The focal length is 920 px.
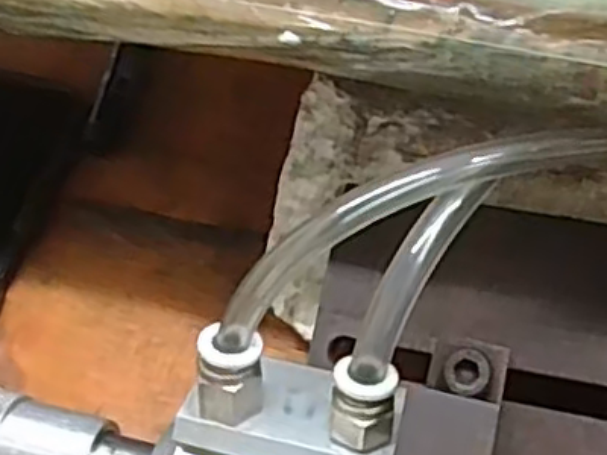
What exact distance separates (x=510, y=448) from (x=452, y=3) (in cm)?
12.4

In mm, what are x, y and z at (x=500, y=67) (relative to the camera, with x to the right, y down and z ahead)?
(43, -35, 197)

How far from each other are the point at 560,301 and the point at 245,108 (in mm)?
166

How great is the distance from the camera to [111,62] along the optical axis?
0.372 meters

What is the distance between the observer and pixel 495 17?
19.3 centimetres

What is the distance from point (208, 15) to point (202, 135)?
16.0 centimetres

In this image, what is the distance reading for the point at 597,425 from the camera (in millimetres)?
248

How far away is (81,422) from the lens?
24.3 cm

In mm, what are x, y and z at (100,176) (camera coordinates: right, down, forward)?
(-79, -20, 365)

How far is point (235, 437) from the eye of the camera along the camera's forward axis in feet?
0.683

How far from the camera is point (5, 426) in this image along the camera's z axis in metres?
0.239

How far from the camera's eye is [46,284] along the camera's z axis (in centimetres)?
34.3

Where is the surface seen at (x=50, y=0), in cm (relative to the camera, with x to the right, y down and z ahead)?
(-6.2, -5.6, 22.6)

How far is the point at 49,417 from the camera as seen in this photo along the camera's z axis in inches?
9.52

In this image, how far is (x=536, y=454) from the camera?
24.9cm
